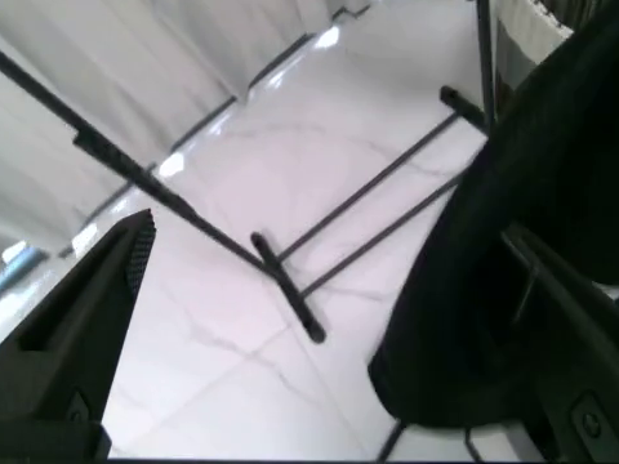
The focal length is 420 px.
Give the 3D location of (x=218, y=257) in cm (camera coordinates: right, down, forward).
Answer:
(-30.8, 8.6, 140.0)

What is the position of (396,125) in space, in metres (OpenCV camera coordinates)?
(0.278, -0.342, 1.370)

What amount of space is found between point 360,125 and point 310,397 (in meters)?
0.87

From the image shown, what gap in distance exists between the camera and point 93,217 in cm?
170.5

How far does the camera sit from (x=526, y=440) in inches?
26.94

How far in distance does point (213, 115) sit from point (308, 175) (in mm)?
563

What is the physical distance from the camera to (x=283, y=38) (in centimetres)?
164.2

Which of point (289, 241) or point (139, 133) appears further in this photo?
point (139, 133)

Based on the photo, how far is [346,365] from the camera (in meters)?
1.09

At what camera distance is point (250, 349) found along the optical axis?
1214 millimetres

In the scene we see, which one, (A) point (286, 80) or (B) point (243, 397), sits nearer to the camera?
(B) point (243, 397)

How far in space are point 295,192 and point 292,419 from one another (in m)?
0.70

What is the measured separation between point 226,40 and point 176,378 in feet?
3.95

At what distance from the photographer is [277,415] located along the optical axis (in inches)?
43.30

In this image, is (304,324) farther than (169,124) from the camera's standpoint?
No

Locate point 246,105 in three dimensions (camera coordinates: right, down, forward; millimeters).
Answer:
(-252, -510, 1671)

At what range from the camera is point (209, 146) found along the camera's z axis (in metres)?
1.65

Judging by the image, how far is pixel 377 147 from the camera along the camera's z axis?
1360 mm

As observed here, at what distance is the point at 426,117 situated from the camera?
1.34m

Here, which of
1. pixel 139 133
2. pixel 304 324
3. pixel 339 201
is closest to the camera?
pixel 304 324

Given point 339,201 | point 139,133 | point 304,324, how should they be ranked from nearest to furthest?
point 304,324, point 339,201, point 139,133

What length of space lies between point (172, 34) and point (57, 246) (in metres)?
0.95

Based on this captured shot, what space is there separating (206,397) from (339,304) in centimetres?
47.4
